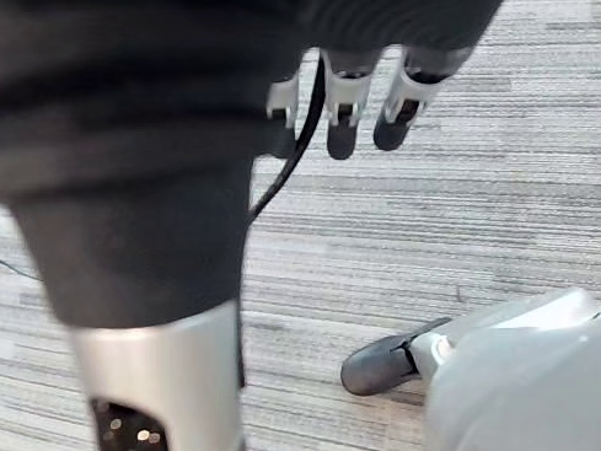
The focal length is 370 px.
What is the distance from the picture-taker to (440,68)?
11.3 centimetres

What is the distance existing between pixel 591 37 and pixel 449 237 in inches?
13.28

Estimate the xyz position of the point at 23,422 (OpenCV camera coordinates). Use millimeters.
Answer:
(-511, 363, 641)

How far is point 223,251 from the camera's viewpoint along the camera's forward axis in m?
0.061

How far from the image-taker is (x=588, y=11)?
1.789ft

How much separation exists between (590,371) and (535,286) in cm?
42.8

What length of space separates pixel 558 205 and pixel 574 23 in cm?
25.9

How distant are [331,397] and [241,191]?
1.803 ft

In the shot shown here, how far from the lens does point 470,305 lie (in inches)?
20.70

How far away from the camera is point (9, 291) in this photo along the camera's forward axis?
688 millimetres

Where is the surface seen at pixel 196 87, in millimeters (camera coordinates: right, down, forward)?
(-14, -18, 50)

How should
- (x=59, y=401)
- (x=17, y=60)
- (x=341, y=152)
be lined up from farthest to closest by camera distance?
(x=59, y=401) → (x=341, y=152) → (x=17, y=60)

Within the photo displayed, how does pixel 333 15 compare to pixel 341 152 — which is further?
pixel 341 152

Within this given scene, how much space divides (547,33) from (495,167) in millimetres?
203

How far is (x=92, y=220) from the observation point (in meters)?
0.051

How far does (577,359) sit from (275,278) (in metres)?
0.460

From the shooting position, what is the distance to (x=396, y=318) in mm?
541

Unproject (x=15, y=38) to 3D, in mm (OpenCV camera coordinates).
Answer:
(-35, -23, 44)

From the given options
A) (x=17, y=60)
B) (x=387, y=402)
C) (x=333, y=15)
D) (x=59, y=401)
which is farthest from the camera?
(x=59, y=401)

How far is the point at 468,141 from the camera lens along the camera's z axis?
0.554 metres

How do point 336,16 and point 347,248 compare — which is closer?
point 336,16

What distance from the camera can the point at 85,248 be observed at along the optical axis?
5.3 centimetres

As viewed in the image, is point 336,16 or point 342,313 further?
point 342,313
